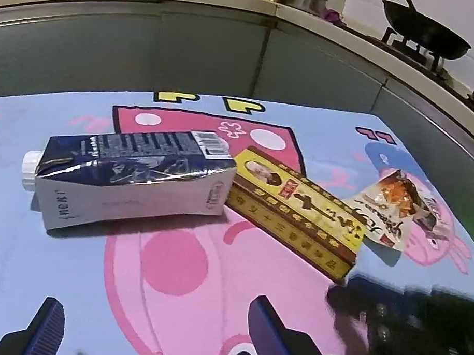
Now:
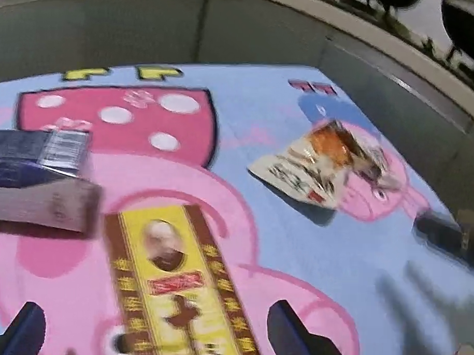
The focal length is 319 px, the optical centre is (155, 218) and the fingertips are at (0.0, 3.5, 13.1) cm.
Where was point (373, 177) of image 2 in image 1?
[428, 226]
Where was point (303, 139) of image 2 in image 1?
[375, 187]
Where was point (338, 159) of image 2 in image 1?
[403, 207]
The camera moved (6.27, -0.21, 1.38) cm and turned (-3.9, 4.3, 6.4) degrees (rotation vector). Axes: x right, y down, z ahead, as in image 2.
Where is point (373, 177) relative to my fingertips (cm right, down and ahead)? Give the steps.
Match in image 1: (428, 226)
Lens distortion: too large to triangulate
Estimated depth ≈ 26.3 cm
Right of the camera ≈ 21.8 cm
Down from the camera ≈ -4.1 cm
Offset = (right, down, depth) - fingertips = (21.8, -4.1, 26.3) - (0.0, 3.5, 13.1) = (21.8, -7.6, 13.2) cm
Would the fingertips close on that exact spot? no
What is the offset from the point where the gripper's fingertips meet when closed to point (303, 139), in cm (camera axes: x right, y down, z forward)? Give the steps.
Match in image 1: (375, 187)
Lens distortion: too large to triangulate
Estimated depth ≈ 27.4 cm
Right of the camera ≈ 14.1 cm
Down from the camera ≈ -7.5 cm
Offset = (right, down, depth) - fingertips = (14.1, -7.5, 27.4) - (0.0, 3.5, 13.1) = (14.1, -11.0, 14.3) cm
Would the fingertips close on that exact spot? no
